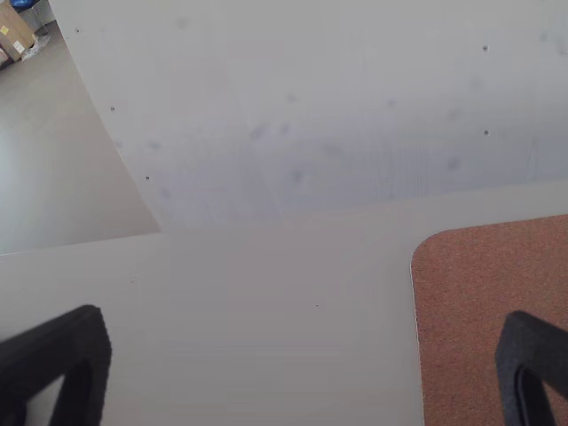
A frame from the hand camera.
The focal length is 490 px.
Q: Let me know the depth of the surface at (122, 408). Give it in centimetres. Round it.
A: 35cm
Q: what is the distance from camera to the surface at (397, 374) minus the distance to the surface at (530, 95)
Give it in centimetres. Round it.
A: -33cm
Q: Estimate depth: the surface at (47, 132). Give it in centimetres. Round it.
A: 261cm
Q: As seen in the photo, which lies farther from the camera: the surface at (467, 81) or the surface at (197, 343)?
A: The surface at (467, 81)
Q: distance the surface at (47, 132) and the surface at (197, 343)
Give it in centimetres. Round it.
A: 277cm
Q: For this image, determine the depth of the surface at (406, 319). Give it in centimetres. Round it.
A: 36cm
